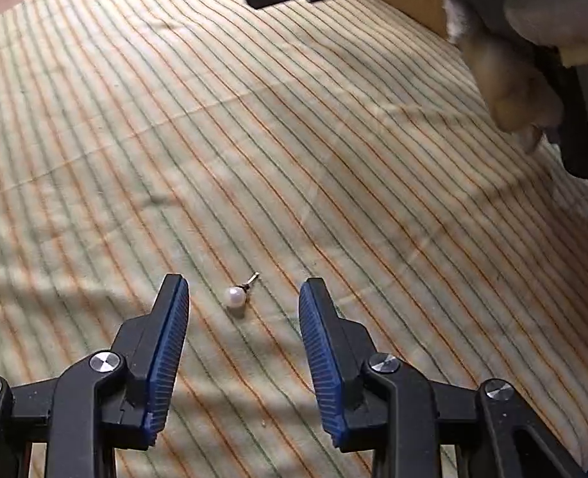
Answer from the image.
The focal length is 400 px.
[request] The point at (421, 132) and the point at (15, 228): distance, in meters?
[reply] 0.214 meters
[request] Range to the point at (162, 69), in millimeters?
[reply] 202 millimeters
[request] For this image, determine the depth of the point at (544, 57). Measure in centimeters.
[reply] 13.9 centimeters
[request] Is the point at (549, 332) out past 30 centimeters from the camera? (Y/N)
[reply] N
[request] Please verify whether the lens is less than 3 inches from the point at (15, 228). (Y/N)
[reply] N
